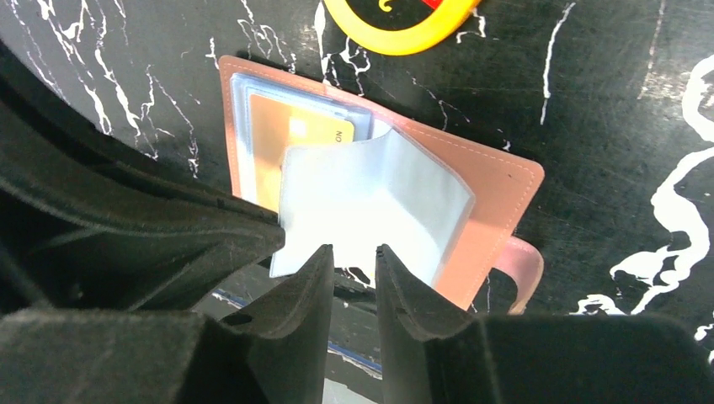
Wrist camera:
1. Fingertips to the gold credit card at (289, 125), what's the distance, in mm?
70 millimetres.
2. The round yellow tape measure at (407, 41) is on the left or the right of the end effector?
Right.
